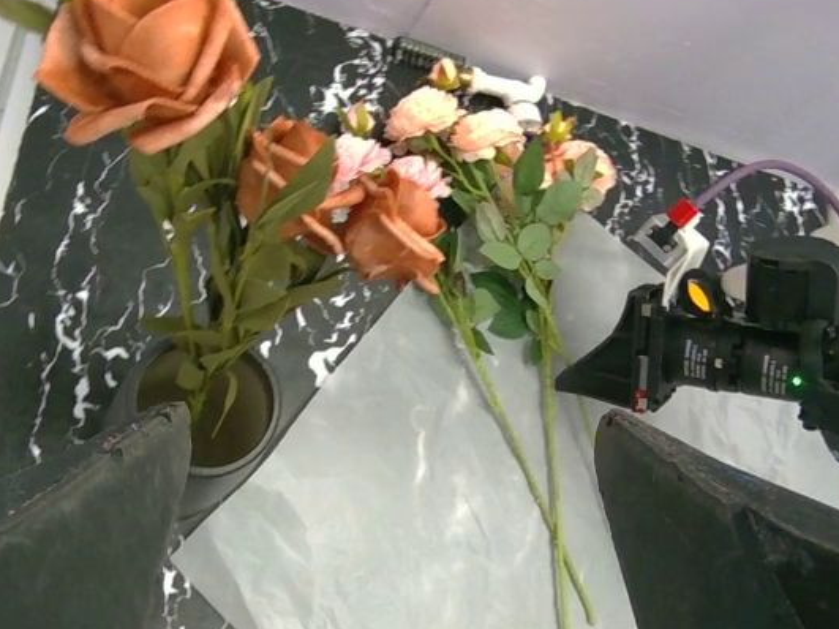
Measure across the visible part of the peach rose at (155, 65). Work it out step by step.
Real span ≈ 5.1 cm
Edges: (44, 41), (243, 84)
Apparent span = √((243 - 44)² + (84 - 41)²) = 204 px
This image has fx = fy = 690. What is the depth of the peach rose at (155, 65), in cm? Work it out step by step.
Distance from the camera = focal length · real span / apparent span = 690 · 5.1 / 204 = 17.2 cm
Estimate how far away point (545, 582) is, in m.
0.593
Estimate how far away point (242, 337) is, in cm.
30.2
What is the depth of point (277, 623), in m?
0.479
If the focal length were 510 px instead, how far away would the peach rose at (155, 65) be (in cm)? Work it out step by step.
Distance from the camera = focal length · real span / apparent span = 510 · 5.1 / 204 = 12.8 cm
